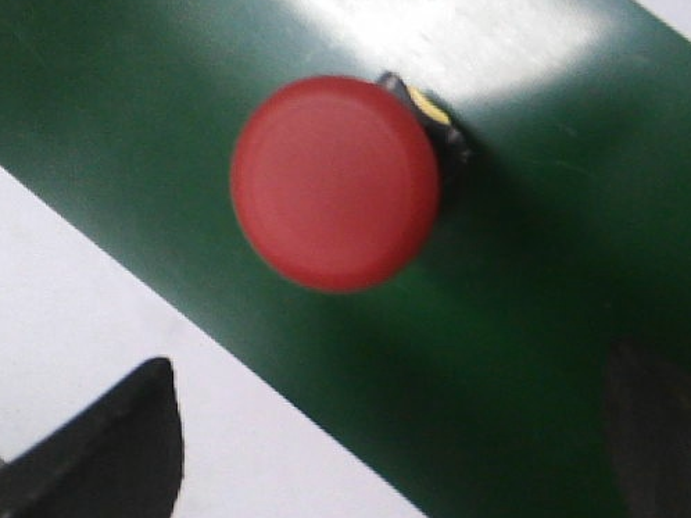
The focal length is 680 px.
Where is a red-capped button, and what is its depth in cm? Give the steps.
Position in the image: (335, 168)
Opposite edges: (259, 107), (410, 259)
Size in pixels = √((410 - 259)² + (259 - 107)²) = 214 px
Physical size ≈ 3.5 cm
Depth = focal length · physical size / size in pixels = 680 · 3.5 / 214 = 11.1 cm
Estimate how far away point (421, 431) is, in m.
0.20
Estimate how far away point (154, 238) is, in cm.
20.9
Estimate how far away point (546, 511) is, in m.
0.20
